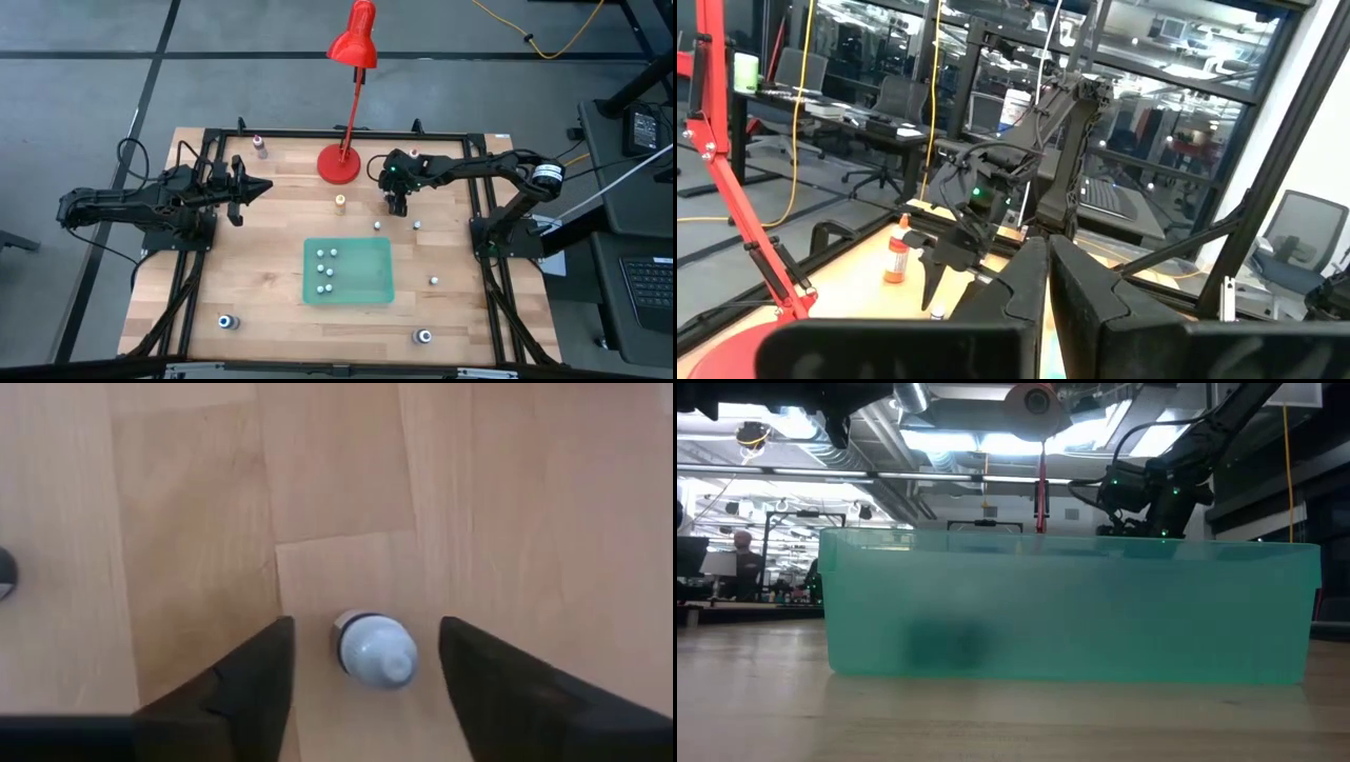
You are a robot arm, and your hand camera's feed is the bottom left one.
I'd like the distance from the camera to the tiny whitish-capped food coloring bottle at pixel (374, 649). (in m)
0.095 metres.
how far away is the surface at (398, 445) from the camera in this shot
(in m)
0.137 metres.
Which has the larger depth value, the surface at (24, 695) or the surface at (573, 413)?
The surface at (573, 413).
